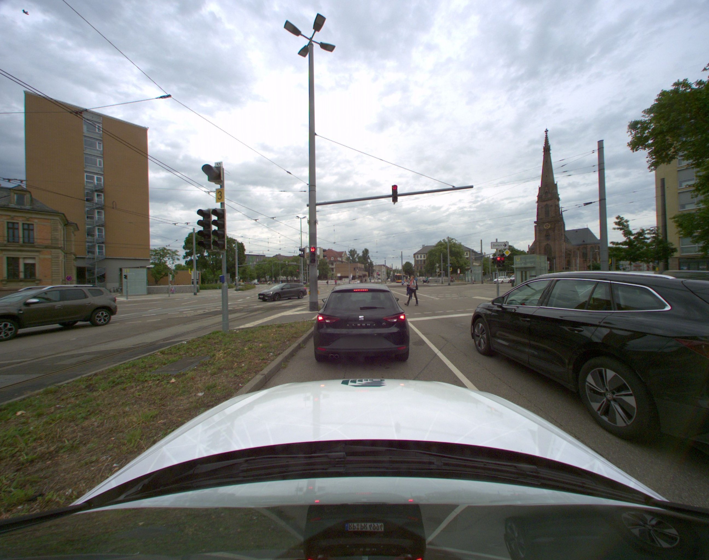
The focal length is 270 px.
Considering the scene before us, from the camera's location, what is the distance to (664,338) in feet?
7.13

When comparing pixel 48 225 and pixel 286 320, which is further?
pixel 48 225

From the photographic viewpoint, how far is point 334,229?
28493 millimetres

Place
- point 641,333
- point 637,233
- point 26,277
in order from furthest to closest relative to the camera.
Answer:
point 26,277, point 637,233, point 641,333

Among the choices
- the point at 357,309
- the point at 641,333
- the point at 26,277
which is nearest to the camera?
the point at 641,333

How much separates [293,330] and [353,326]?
3.34 m

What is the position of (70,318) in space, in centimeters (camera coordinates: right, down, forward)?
(-1069, 147, 981)

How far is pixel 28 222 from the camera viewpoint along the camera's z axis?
105ft

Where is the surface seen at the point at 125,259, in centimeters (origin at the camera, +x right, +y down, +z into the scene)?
(-5243, -427, 5936)

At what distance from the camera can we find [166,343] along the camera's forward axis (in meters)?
6.99

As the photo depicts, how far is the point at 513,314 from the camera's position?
4200 mm

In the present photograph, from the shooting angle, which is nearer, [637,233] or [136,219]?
[637,233]

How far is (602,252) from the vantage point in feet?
57.4

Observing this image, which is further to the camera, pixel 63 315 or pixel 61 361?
pixel 63 315

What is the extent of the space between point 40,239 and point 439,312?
48.2 meters

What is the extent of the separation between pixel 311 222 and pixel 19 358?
32.8ft

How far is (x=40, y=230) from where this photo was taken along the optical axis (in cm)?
3278

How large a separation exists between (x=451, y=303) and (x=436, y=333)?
10.6 m

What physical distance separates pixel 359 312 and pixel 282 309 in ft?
38.0

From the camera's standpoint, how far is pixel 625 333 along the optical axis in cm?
250

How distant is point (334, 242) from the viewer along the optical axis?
28.3m

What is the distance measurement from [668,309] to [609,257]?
66.7 feet

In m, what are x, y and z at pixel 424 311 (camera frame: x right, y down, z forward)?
(3.15, 1.56, 12.81)
